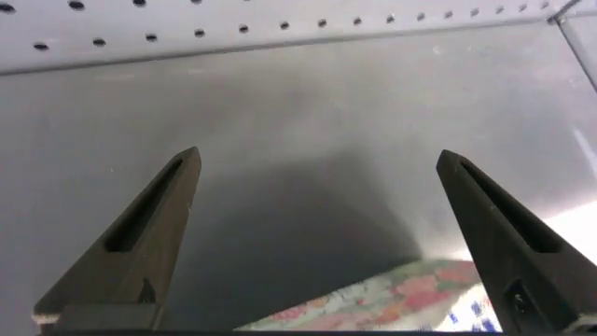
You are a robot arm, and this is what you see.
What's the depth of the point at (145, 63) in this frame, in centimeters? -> 17.6cm.
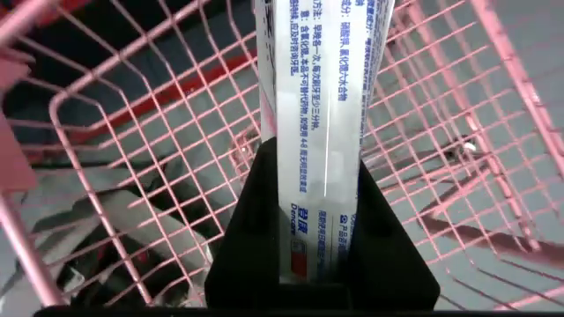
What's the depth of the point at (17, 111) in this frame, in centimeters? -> 88.3cm.
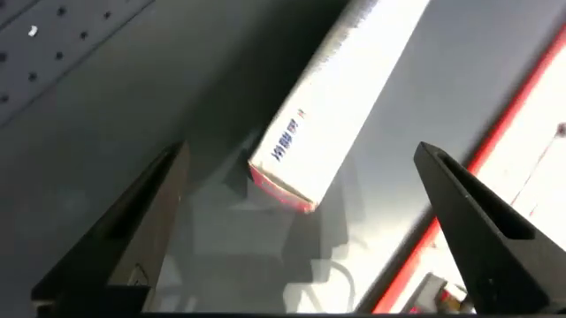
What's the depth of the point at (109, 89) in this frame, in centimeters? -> 24.1cm.
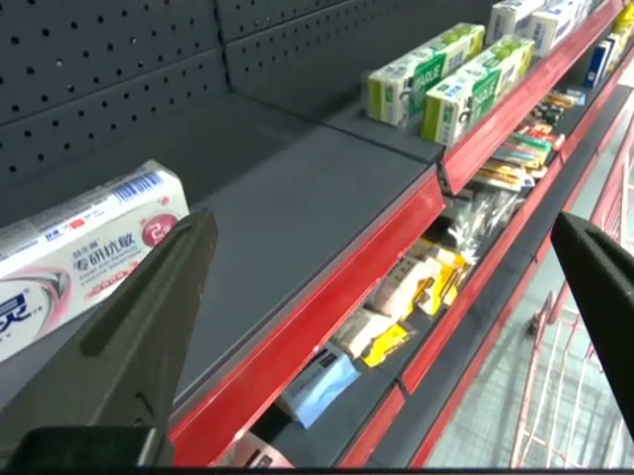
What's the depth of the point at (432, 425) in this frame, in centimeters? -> 101.6cm.
